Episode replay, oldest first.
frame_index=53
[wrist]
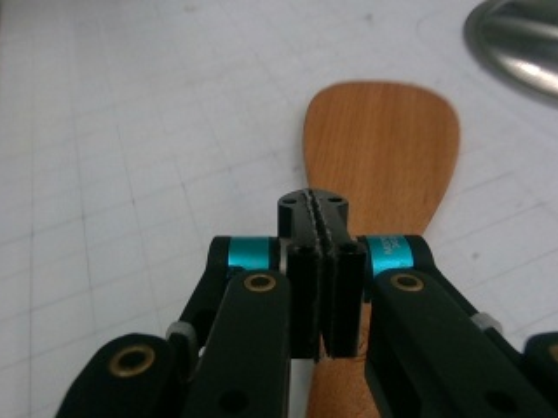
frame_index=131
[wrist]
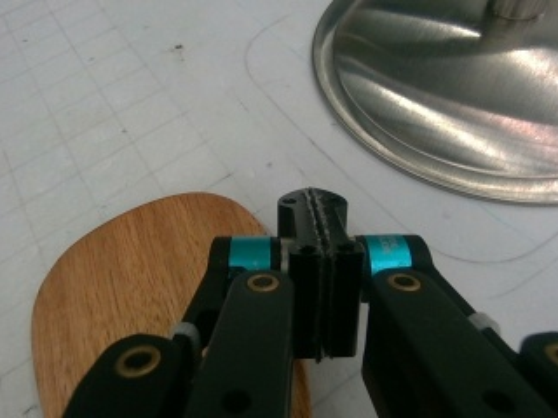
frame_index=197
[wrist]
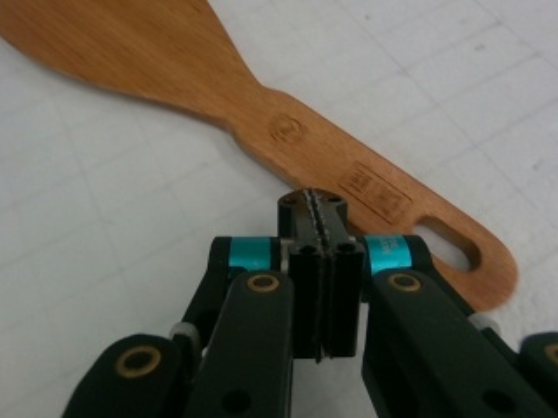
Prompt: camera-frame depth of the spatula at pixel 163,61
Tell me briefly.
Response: Around 14.0 cm.

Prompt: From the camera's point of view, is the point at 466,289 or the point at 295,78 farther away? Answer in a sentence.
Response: The point at 295,78, it's more distant.

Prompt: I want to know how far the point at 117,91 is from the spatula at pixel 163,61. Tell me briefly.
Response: Around 2.0 cm.

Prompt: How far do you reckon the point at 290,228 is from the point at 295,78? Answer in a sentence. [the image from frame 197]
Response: I'd say 7.2 cm.

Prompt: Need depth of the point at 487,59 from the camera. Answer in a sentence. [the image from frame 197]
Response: The depth is 14.2 cm.

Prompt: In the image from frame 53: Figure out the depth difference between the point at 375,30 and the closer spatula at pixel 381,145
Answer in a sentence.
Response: I'd say 7.6 cm.

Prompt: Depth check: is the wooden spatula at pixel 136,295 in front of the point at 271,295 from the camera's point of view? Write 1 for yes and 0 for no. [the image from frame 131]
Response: 0

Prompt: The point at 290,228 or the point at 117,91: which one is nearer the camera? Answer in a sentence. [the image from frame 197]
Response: The point at 290,228 is closest.

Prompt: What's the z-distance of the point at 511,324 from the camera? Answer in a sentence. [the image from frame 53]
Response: The point at 511,324 sits about 13.5 cm away.

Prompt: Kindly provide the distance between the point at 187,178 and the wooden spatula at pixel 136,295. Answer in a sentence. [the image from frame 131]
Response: I get 4.7 cm.

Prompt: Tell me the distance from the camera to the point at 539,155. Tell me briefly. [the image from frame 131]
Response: Depth: 12.5 cm.

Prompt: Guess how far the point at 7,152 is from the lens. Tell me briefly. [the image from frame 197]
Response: Estimated at 13.0 cm.

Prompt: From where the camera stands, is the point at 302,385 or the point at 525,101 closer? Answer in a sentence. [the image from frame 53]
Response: I'd say the point at 302,385.

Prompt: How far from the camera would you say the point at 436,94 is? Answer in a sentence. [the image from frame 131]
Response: That's 14.1 cm.

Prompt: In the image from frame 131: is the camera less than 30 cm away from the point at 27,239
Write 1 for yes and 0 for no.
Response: 1

